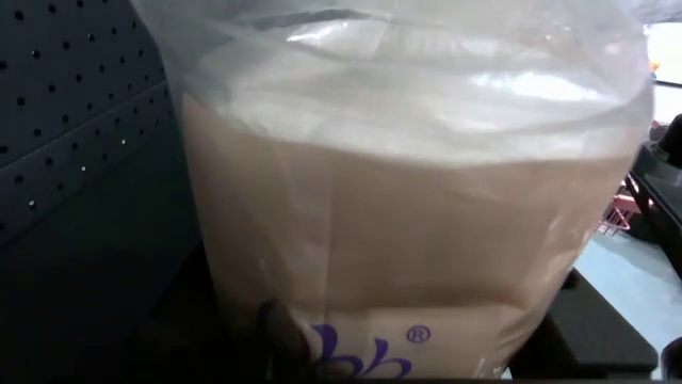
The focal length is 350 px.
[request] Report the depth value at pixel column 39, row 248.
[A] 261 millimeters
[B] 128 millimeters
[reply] A
